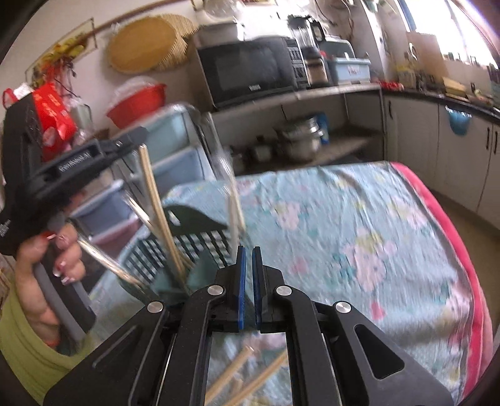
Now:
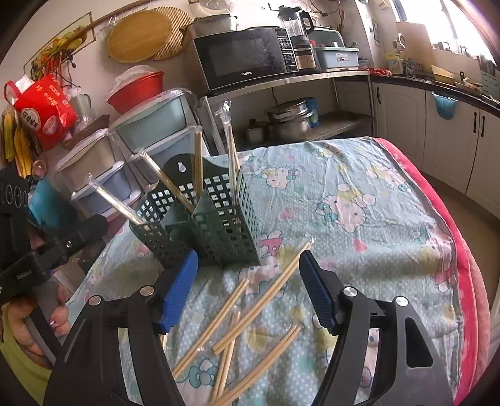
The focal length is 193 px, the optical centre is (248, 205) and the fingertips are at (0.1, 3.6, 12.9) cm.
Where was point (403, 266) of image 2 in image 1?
[420, 334]
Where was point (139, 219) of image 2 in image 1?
[129, 274]
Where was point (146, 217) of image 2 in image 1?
[137, 268]
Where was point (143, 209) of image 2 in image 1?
[133, 260]
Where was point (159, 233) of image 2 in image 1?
[150, 294]
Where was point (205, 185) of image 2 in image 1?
[203, 241]
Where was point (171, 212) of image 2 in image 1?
[163, 273]
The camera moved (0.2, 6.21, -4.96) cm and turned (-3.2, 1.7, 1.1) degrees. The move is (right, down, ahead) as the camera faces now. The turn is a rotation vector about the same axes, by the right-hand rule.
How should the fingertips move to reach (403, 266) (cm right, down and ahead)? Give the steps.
In image 1: (420, 334)
Lens distortion: too large to triangulate
Depth by eye ≈ 17.7 cm
Right of the camera ≈ 20.1 cm
Down from the camera ≈ 7.9 cm
Offset = (right, down, depth) - fingertips = (20.1, 7.9, 17.7) - (0.1, 3.6, 12.9) = (20.0, 4.3, 4.8) cm
Would closing now pinch that exact spot? no
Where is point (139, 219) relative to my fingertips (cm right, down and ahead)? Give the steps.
In image 1: (129, 274)
Lens distortion: too large to triangulate
Depth by eye ≈ 25.5 cm
Right of the camera ≈ -16.3 cm
Down from the camera ≈ 2.1 cm
Offset = (right, down, depth) - fingertips = (-16.3, 2.1, 25.5) - (0.1, 3.6, 12.9) = (-16.4, -1.5, 12.6) cm
Would closing now pinch that exact spot? no
